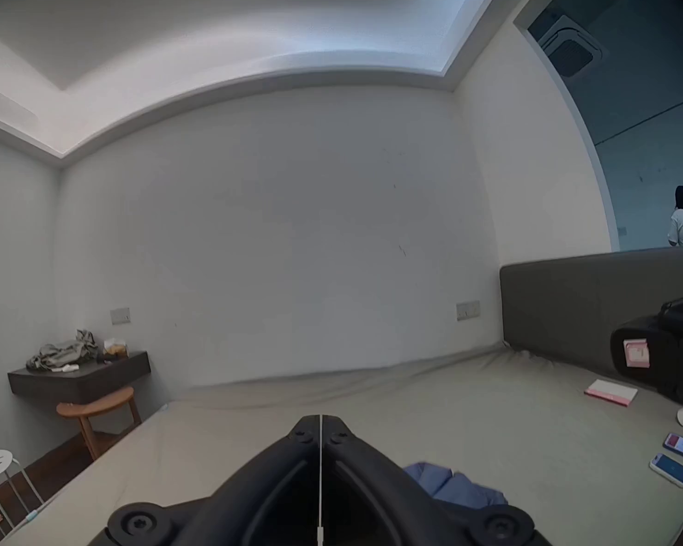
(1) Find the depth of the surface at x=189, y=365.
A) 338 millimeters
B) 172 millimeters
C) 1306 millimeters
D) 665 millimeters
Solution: C) 1306 millimeters
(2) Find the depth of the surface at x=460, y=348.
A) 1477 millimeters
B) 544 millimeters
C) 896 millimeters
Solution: A) 1477 millimeters
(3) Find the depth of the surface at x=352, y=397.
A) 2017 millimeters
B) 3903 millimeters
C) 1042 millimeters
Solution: C) 1042 millimeters
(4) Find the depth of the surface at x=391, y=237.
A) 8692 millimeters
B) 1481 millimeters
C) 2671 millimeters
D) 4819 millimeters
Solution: B) 1481 millimeters
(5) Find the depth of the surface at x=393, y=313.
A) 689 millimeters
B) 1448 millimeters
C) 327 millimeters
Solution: B) 1448 millimeters
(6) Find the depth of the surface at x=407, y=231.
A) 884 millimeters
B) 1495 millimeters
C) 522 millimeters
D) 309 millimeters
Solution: B) 1495 millimeters
